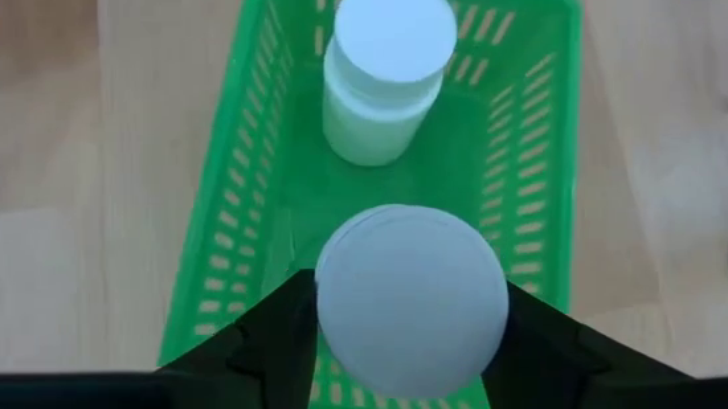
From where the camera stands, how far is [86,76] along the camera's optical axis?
0.193 meters

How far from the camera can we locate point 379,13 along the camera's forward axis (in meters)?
0.125

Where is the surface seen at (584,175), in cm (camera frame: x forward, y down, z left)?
(20.5, -1.4, -10.4)

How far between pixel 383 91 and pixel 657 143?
0.532ft

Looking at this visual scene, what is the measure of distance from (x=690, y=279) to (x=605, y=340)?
6.73 inches

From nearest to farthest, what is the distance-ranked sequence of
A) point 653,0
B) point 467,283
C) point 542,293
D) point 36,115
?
1. point 467,283
2. point 542,293
3. point 36,115
4. point 653,0

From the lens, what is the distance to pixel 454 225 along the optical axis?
0.081 meters

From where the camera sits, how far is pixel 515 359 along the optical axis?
7.8 cm

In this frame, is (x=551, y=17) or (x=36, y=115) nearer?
(x=551, y=17)

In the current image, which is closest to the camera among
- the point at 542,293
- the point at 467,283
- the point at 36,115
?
the point at 467,283

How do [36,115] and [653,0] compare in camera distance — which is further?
[653,0]

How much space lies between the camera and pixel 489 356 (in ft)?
0.258

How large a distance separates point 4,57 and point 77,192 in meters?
0.074

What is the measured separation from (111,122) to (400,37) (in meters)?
0.140

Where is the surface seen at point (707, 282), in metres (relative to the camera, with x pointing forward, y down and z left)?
(0.198, 0.036, -0.159)

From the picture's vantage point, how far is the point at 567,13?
0.150 m

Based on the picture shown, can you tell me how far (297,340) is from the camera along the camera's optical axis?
0.068 meters

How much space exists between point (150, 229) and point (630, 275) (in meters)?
0.214

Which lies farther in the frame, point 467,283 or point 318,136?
point 318,136

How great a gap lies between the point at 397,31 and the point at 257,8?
50 mm

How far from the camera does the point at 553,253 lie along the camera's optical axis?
0.138 m

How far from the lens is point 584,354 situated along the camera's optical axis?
0.212ft

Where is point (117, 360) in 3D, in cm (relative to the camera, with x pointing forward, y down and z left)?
(16.7, 6.3, 9.9)
